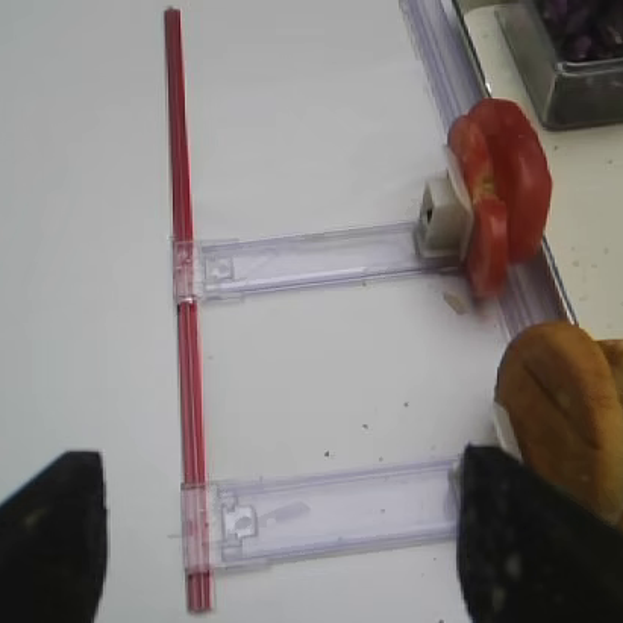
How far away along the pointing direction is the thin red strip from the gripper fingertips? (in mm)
241 mm

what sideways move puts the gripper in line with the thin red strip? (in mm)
left by 43 mm

